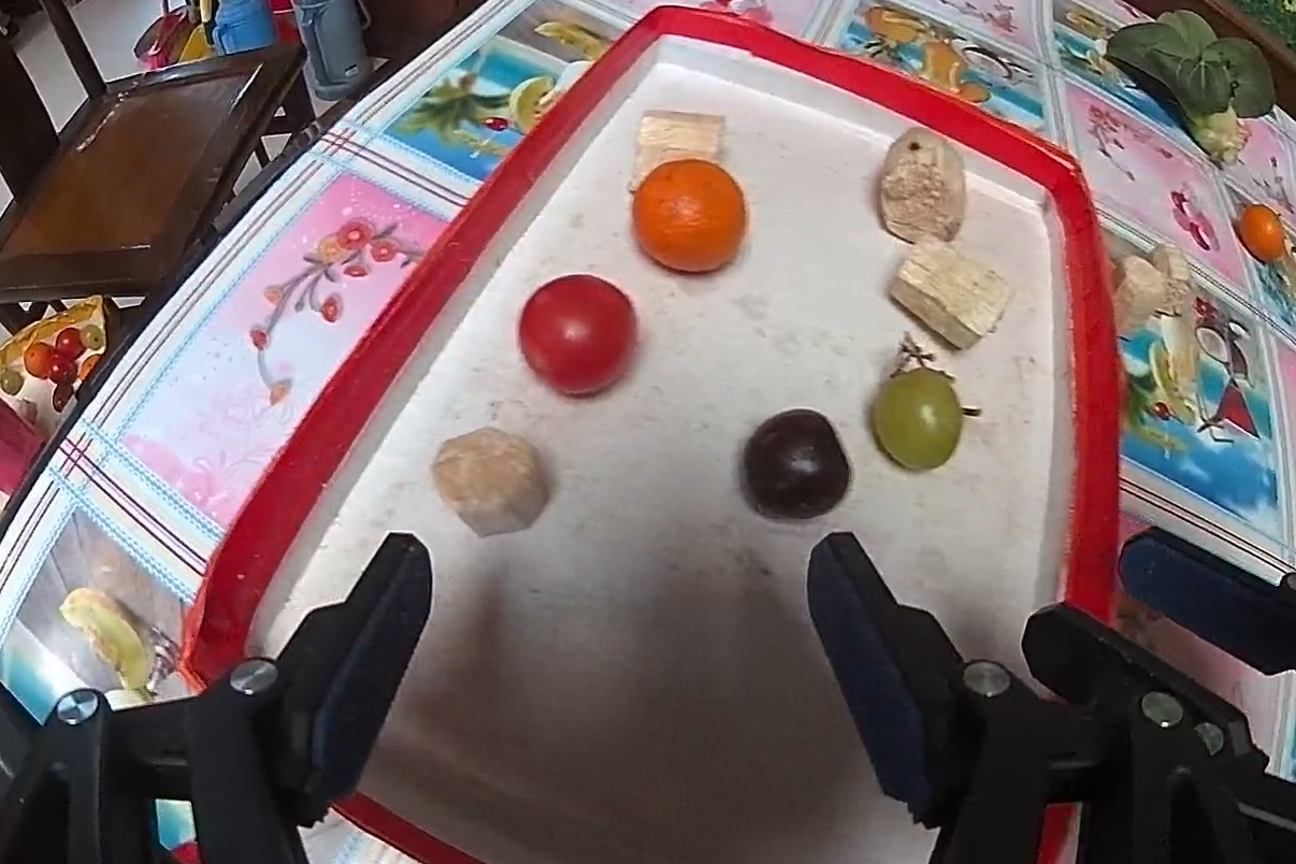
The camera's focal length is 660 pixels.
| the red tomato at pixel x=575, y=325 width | 3.0cm |
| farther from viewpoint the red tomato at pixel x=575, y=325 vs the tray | the red tomato |
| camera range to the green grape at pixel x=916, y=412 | 16.0cm |
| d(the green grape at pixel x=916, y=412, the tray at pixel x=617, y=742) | 11.0cm |
